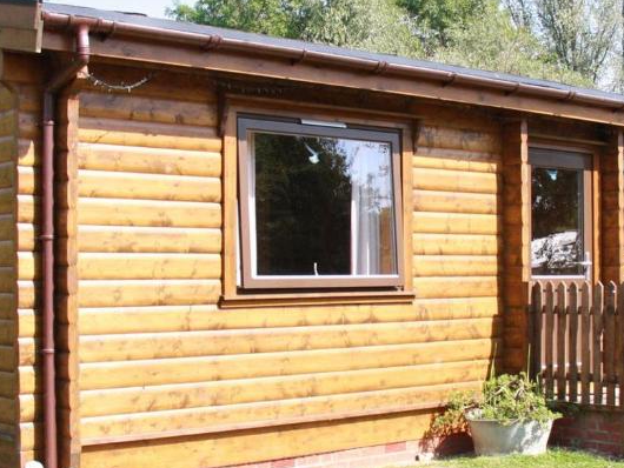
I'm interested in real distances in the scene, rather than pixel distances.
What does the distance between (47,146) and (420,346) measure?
3474mm

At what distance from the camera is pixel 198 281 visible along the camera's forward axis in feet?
24.9

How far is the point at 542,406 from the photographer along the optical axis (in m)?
8.71

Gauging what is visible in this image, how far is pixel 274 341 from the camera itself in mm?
7935

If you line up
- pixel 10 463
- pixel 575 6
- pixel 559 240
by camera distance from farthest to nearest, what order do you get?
pixel 575 6 > pixel 559 240 > pixel 10 463

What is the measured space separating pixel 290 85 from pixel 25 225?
227 centimetres

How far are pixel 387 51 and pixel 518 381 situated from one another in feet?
86.1

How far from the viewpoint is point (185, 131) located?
7622mm

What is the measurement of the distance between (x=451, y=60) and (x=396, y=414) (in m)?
26.8

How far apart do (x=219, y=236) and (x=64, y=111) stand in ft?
4.54

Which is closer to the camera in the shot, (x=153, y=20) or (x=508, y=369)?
(x=153, y=20)

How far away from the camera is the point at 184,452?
7.47m

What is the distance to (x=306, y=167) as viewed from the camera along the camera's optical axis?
8.23m

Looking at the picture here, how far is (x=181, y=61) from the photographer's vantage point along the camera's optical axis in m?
7.26

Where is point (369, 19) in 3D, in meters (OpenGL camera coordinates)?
(1.92, 7.15, -36.01)

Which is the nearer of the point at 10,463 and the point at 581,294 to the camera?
the point at 10,463

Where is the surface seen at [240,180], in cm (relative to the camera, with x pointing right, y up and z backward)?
(-51, 38, -783)

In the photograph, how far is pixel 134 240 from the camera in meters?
7.33

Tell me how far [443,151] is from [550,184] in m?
1.64

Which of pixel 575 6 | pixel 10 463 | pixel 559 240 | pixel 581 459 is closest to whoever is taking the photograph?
pixel 10 463

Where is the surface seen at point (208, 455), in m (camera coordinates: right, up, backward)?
(-0.72, -1.56, -7.59)

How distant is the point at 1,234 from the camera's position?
723 cm

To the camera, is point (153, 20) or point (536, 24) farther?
point (536, 24)
